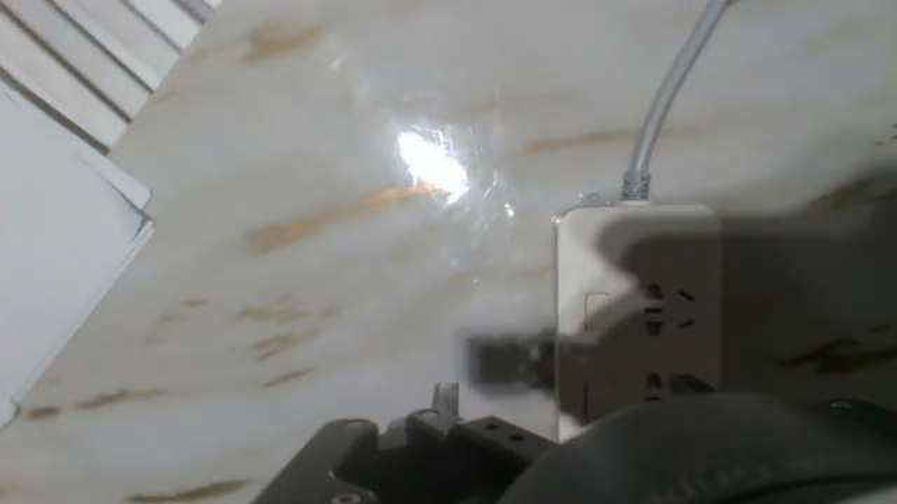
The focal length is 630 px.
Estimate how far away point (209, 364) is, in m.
0.34
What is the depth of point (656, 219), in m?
0.29
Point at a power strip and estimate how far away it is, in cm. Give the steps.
Position in the image: (639, 249)
Opposite edges: (558, 321), (719, 321)
Span in the image = 719 - 558 = 161 px
Real span ≈ 7.4 cm
Depth = focal length * real span / span in the image = 630 * 7.4 / 161 = 29.0 cm
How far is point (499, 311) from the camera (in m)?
0.33
